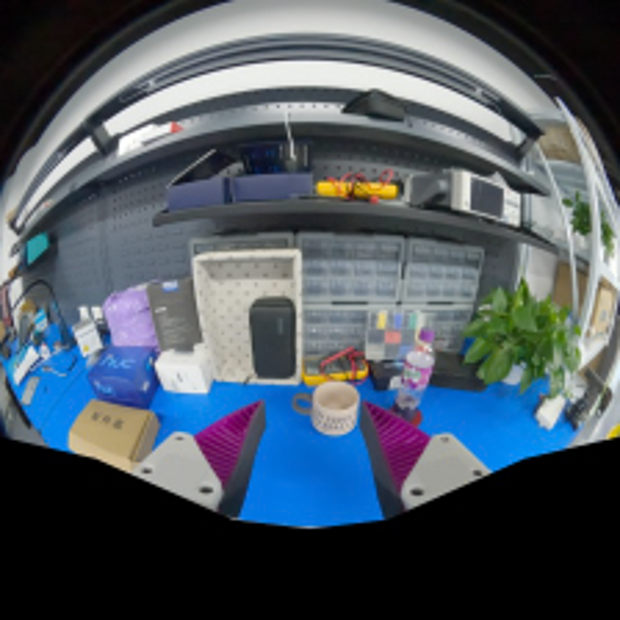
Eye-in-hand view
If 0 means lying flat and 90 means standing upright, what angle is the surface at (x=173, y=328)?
87°.
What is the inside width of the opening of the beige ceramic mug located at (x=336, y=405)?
8.5 centimeters.
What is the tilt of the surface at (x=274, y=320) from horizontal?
88°.
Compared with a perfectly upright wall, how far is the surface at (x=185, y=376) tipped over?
1°.
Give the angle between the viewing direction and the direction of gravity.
67°.
